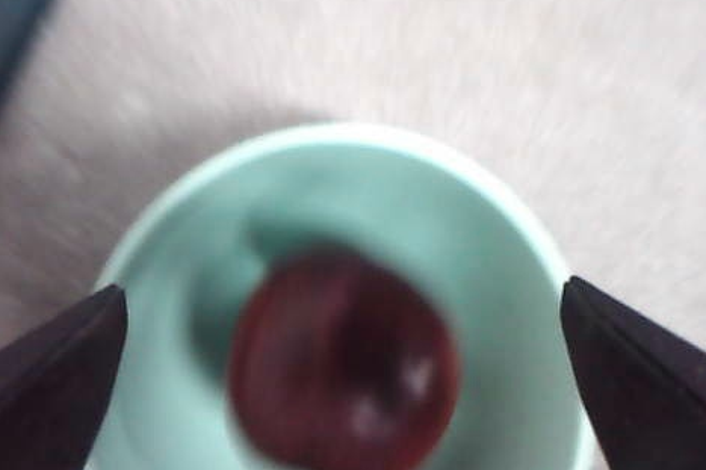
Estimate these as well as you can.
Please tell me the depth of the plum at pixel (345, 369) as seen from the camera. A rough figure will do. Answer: 157 mm
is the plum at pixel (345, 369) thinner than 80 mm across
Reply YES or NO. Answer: YES
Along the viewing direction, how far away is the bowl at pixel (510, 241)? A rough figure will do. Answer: 173 mm
